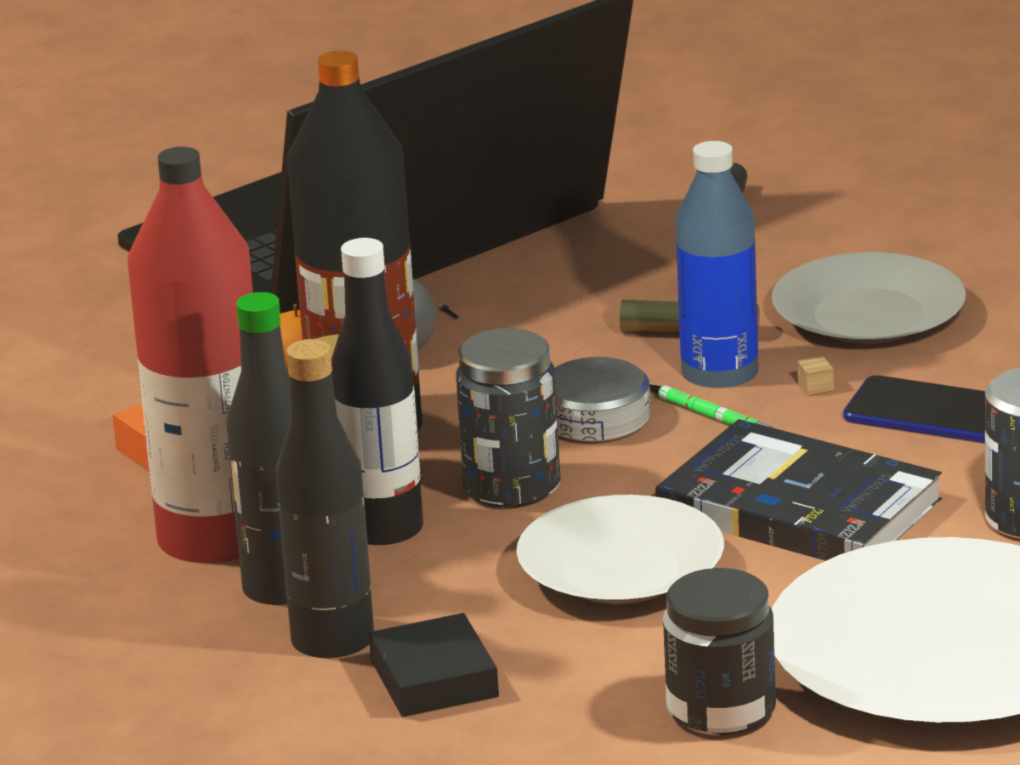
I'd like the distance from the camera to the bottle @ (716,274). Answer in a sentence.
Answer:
The depth is 324 centimetres.
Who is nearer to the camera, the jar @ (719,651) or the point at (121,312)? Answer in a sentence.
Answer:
Pretty sure it's the jar @ (719,651).
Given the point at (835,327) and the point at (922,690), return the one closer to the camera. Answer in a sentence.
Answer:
The point at (922,690) is closer.
